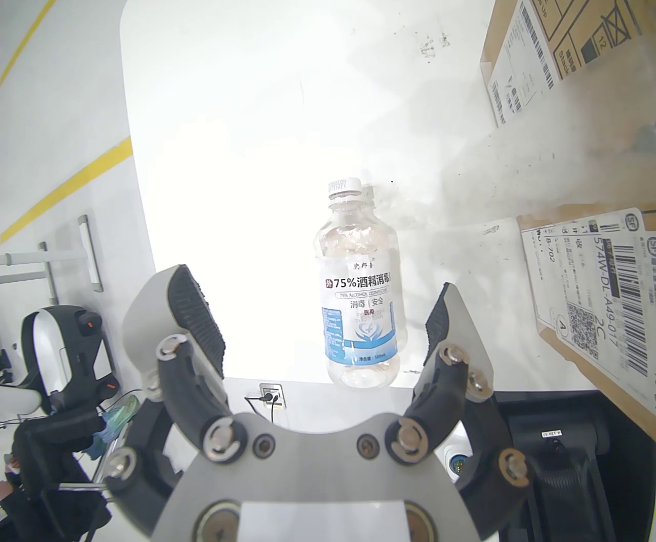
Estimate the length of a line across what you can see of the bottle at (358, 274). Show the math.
True size ~ 17.4 cm
Edges: (349, 178), (370, 388)
Size in pixels = sqrt((370 - 349)**2 + (388 - 178)**2) = 211 px
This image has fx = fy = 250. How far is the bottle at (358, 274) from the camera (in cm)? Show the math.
Depth = focal length * true size / size in pixels = 250 * 17.4 / 211 = 20.6 cm
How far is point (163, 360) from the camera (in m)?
0.080
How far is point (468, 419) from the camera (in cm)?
7.9
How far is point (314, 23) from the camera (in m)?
0.230
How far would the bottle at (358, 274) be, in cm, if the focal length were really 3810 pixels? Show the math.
Depth = focal length * true size / size in pixels = 3810 * 17.4 / 211 = 314.2 cm
